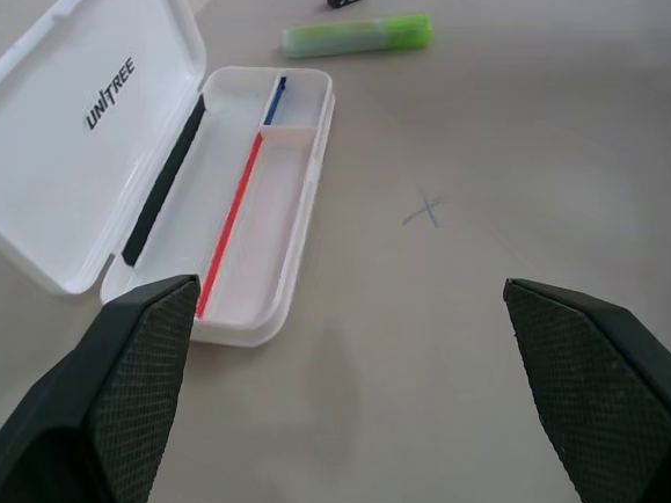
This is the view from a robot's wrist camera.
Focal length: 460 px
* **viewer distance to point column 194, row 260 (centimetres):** 24.6
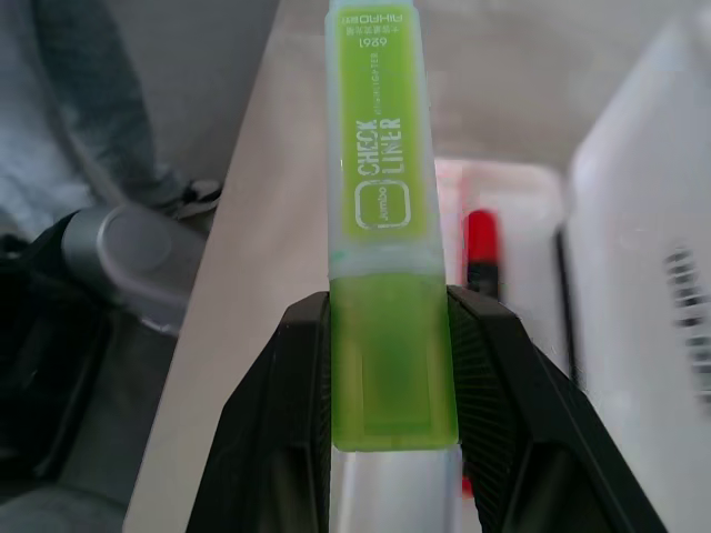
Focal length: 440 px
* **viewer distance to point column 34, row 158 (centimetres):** 66.2
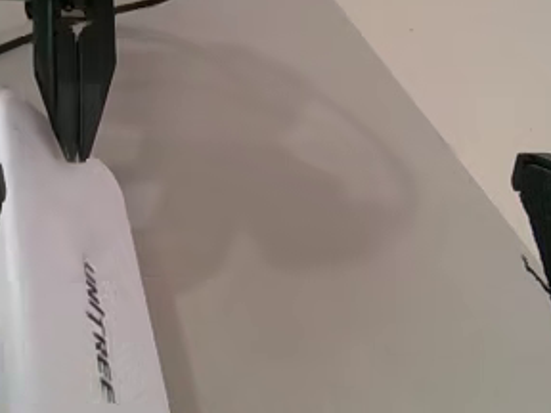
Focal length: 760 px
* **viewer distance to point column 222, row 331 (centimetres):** 33.2
